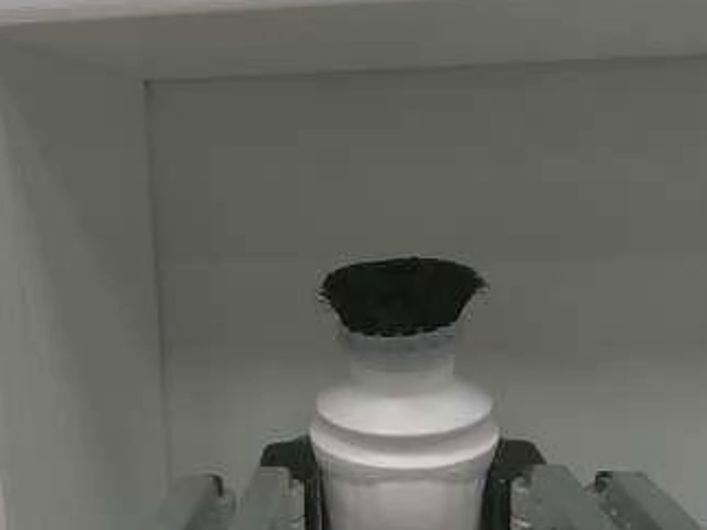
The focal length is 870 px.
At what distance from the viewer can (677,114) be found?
0.725 ft

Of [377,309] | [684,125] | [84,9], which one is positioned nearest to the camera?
[84,9]

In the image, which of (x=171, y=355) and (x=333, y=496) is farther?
(x=171, y=355)

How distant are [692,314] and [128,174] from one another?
0.15 metres

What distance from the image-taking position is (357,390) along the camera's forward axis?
0.19 metres

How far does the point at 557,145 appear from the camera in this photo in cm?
22.5

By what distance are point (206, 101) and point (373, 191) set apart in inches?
2.02

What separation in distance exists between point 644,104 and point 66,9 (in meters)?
0.14

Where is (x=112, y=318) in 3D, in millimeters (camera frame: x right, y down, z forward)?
(-57, 13, 204)

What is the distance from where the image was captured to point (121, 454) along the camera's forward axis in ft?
0.68

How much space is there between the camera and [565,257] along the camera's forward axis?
0.747 feet

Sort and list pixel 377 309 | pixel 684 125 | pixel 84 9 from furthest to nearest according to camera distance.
pixel 684 125 > pixel 377 309 > pixel 84 9

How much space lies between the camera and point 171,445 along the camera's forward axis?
239 millimetres

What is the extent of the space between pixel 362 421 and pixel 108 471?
0.06 meters

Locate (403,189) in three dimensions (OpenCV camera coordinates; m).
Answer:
(0.013, -0.020, 0.230)

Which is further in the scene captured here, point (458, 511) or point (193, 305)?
point (193, 305)

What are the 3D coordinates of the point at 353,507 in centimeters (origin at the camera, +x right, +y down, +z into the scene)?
(0.0, 5.3, 18.7)

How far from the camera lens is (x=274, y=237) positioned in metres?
0.23

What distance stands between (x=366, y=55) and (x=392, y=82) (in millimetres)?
28

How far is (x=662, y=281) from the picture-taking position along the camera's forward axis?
226mm

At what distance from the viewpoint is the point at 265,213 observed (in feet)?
0.76

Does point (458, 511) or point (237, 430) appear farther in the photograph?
point (237, 430)
